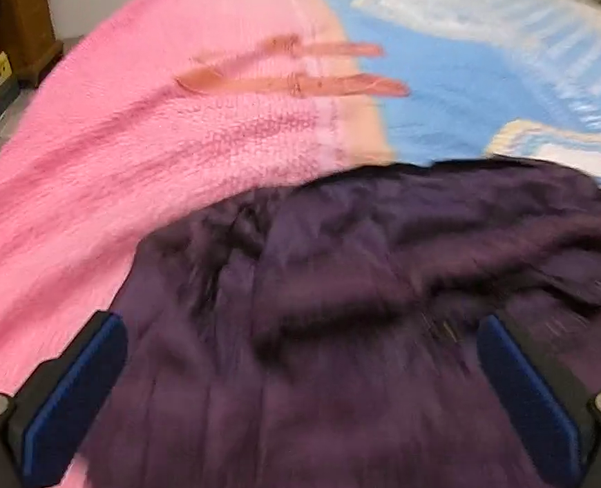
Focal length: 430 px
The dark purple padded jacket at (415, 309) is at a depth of 24.1 cm.
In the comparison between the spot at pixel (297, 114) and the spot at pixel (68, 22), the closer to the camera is the spot at pixel (297, 114).
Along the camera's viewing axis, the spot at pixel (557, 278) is 26.1 cm out.
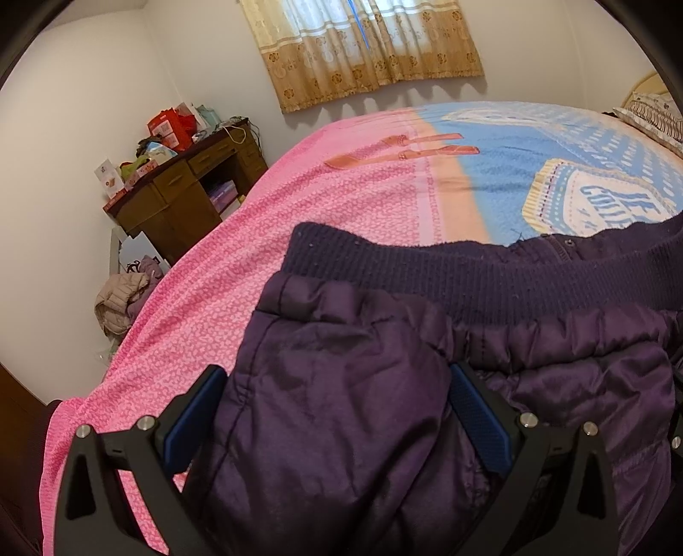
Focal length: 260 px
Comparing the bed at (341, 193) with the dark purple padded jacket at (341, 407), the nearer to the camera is the dark purple padded jacket.
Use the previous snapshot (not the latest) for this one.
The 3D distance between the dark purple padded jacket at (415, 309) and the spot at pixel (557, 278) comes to 11.6 cm.
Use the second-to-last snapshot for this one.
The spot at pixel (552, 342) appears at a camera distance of 23.4 cm.
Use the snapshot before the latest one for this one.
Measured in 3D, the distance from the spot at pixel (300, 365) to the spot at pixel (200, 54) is 44.2 cm.
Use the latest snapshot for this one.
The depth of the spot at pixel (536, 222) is 19.5 cm.
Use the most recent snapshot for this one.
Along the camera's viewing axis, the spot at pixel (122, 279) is 110.1 cm out.
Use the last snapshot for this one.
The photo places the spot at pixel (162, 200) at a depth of 102.7 cm.
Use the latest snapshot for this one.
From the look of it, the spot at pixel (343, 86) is 132.2 cm from the camera.
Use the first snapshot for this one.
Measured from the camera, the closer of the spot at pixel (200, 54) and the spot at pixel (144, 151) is the spot at pixel (144, 151).
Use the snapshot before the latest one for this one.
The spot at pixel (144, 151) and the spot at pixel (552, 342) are 35.4 cm apart.
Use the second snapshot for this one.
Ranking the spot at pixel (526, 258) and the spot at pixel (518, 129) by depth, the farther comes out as the spot at pixel (518, 129).
